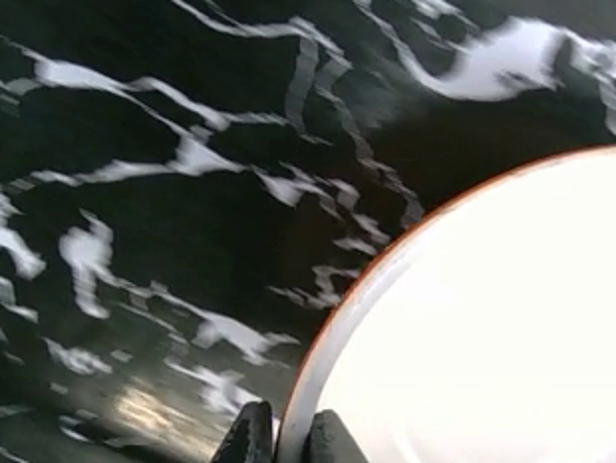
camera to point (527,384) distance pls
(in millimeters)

Around 168 millimeters.

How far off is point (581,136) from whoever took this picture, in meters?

Somewhere near 0.180 meters.

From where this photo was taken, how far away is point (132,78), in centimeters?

Point (132,78) sits about 17.3 centimeters away.

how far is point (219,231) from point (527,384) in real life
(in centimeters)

roughly 7.7 centimeters

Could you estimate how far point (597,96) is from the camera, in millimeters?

Maybe 178 millimeters.

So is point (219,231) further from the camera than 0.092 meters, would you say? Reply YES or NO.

YES

